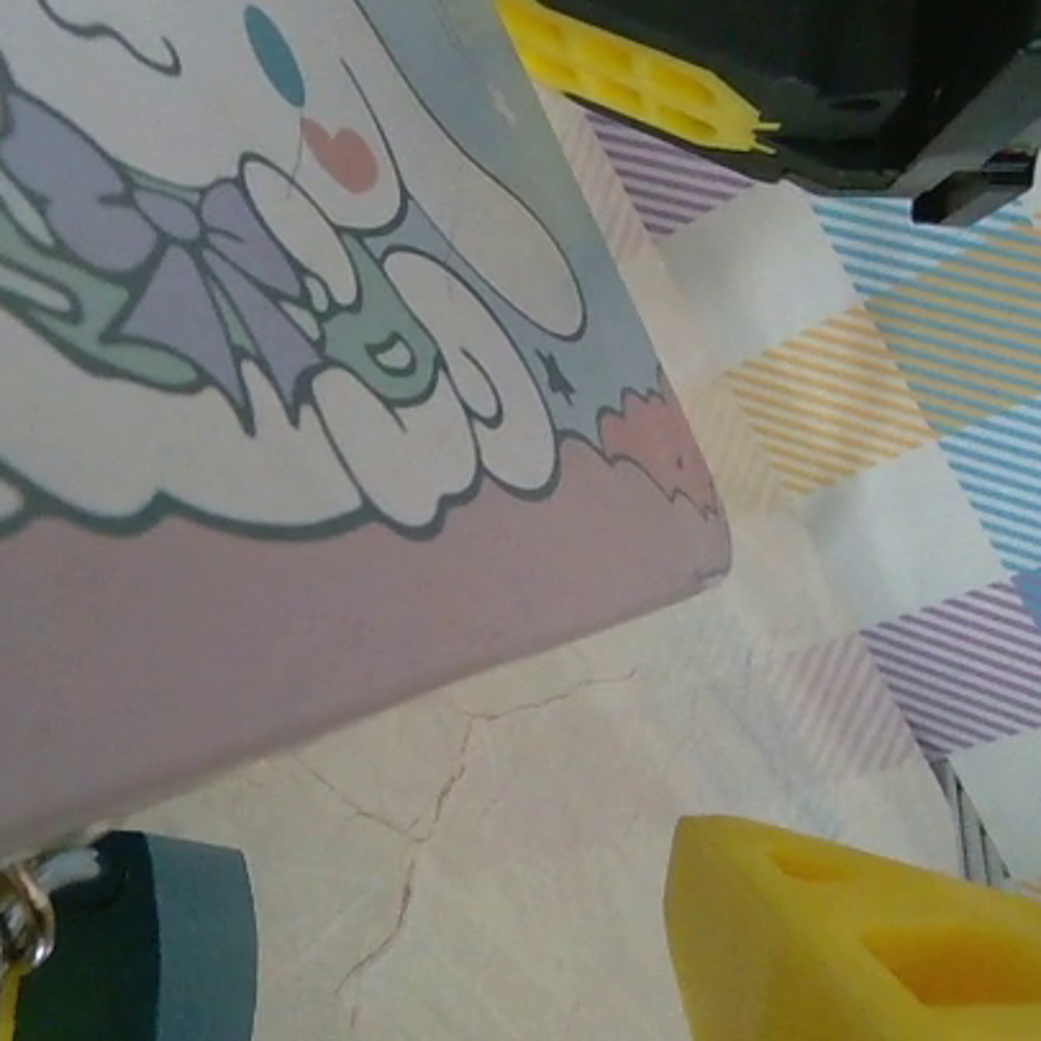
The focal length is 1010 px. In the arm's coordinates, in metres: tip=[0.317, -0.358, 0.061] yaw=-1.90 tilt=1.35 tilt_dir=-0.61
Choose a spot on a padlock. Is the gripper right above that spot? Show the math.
Padlock: pixel (144, 988)
Spot straight below the gripper: (88, 971)
Offset right in the image ≈ -0.015 m, ignoring height (the point only appears right of the landing spot because of the viewpoint)
Offset up in the image ≈ -0.011 m
Image right, in the arm's axes = (cos(yaw), sin(yaw)) = (cos(-1.90), sin(-1.90)) = (-0.323, -0.946)
Image up, in the arm's axes = (-sin(yaw), cos(yaw)) = (0.946, -0.323)
Move = offset right × image right + offset up × image up = -0.015 × (-0.323, -0.946) + (-0.011) × (0.946, -0.323) = (-0.006, 0.018) m
Target = tip + move = (0.317, -0.358) + (-0.006, 0.018) = (0.311, -0.340) m
Distance to move = √((-0.006)² + 0.018²) = 0.019 m
Lined up (within 0.02 m)? 0.019 < 0.02, so yes
